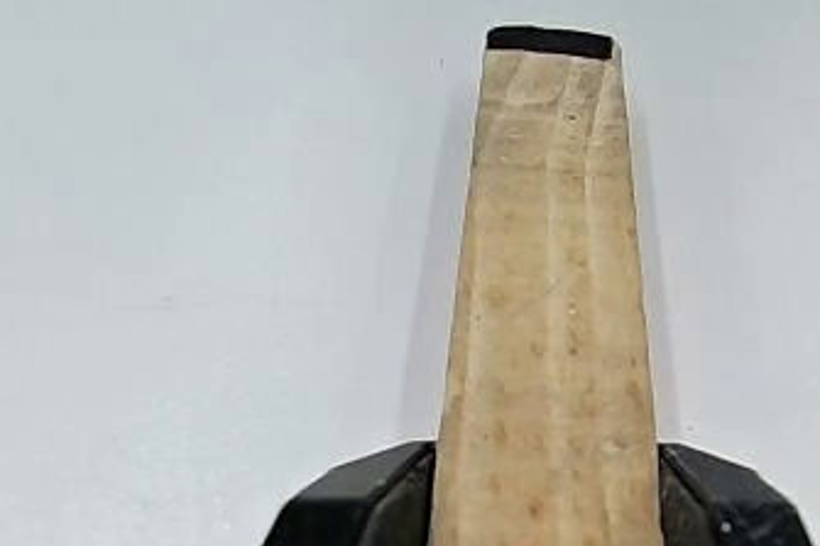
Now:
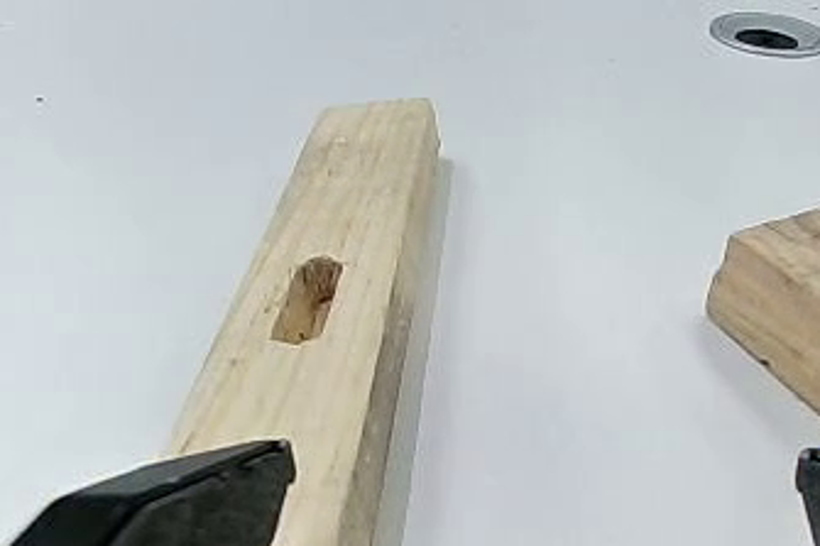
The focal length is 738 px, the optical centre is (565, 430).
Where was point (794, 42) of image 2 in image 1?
out of view
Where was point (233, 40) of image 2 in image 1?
out of view
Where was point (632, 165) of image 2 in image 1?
out of view
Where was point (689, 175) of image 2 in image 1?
out of view
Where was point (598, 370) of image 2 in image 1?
out of view
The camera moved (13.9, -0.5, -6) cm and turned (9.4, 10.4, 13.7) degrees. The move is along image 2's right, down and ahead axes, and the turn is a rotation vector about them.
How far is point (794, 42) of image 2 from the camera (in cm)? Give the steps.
In image 1: out of view, so can't triangulate
Estimated depth: about 35.0 cm
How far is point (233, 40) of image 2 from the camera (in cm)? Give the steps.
In image 1: out of view, so can't triangulate
Estimated depth: about 31.2 cm
